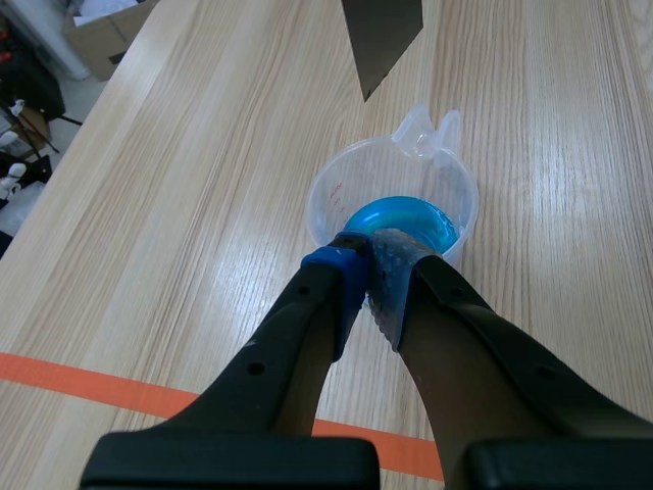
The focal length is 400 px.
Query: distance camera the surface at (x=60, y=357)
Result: about 32.2 cm
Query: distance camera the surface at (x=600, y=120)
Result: about 31.4 cm
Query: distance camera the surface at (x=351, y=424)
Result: about 24.9 cm
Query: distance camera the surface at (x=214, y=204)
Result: about 36.4 cm
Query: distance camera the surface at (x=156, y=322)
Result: about 31.8 cm
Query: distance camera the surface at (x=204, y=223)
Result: about 35.6 cm
